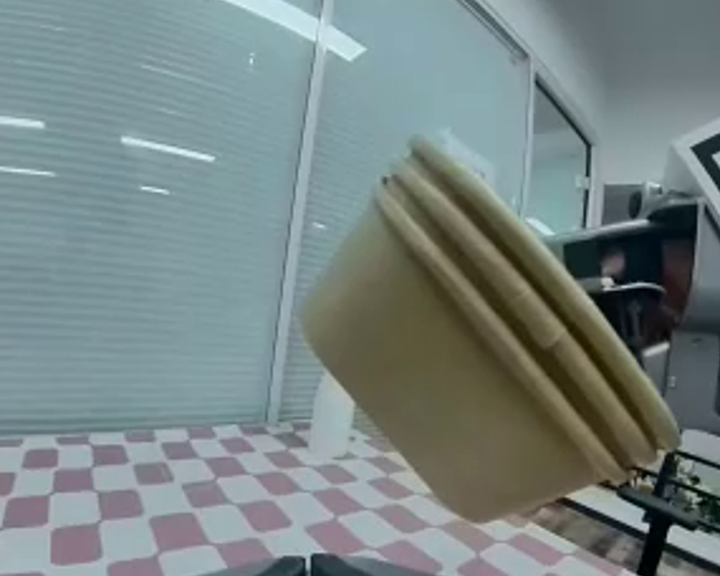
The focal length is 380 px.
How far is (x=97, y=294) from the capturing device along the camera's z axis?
26.36 inches

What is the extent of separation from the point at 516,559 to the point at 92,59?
119.8cm

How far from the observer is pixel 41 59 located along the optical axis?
1.866 feet

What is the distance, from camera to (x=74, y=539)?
324 millimetres

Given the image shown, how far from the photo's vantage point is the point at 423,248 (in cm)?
8.6

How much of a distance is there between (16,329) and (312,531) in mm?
675

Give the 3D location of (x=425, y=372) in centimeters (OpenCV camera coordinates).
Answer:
(1.7, 2.1, 9.3)

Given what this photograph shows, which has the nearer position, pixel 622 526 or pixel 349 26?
pixel 349 26

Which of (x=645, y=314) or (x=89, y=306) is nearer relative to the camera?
(x=645, y=314)

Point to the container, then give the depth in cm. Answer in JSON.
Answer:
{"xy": [483, 360], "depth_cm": 8.6}

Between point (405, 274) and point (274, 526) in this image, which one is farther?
point (274, 526)

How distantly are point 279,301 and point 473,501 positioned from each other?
0.878 meters

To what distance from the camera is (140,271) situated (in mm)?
727

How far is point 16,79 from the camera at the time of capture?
54.0cm

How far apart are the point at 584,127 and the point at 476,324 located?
2.609 meters

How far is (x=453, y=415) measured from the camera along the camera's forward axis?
92mm

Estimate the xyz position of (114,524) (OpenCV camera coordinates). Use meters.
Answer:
(-0.323, 0.310, 0.379)

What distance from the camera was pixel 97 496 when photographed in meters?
0.429
